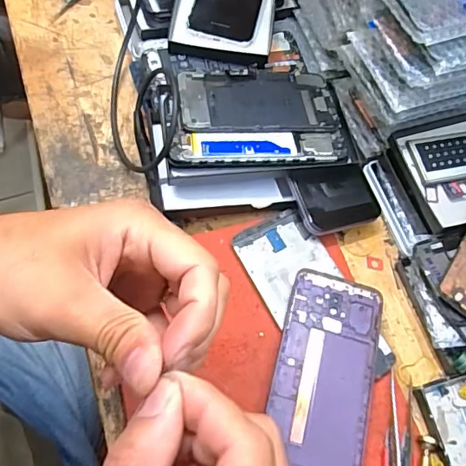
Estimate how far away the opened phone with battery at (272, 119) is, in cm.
44.8
